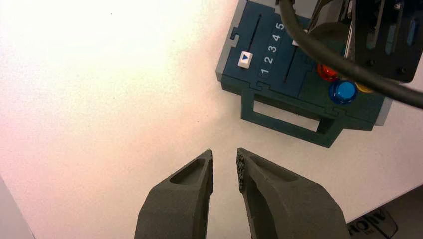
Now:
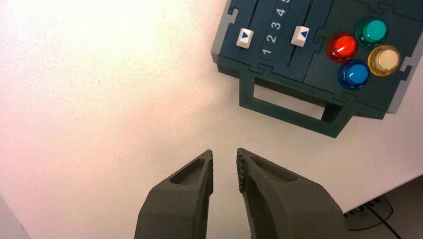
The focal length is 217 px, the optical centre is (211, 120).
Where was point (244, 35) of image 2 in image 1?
[244, 56]
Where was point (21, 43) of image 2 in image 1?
[47, 64]
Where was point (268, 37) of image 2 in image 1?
[266, 58]
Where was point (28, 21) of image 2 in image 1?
[55, 45]
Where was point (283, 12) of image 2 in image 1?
[278, 37]
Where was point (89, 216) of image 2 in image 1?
[97, 225]
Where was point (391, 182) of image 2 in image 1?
[388, 194]
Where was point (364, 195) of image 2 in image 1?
[363, 206]
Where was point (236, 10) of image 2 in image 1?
[237, 36]
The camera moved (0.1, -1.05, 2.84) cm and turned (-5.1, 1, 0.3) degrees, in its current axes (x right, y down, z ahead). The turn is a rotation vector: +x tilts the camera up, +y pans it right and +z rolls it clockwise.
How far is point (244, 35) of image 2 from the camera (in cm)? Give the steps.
Match in image 1: (244, 56)
Lens distortion: small
With the camera's turn undone = (244, 56) rotated by (5.1, -1, -0.3) degrees = (241, 34)
Disparity in x = 241 - 244 = -3 px, too small to triangulate
Estimated depth ~ 22.8 cm
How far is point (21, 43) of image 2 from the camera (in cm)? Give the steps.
Match in image 1: (47, 64)
Lens distortion: small
With the camera's turn undone = (47, 64) rotated by (5.1, -1, -0.3) degrees = (36, 43)
Disparity in x = 36 - 21 = 15 px
Pixels from centre = 36 - 211 = -175 px
Depth = (focal length * move right - pixels from centre * move ahead) / disparity = (217 * 0.1 - (-175) * 2.84) / 15 = (21.7 - (-497)) / 15 = 518.7 / 15 = 34.6 cm
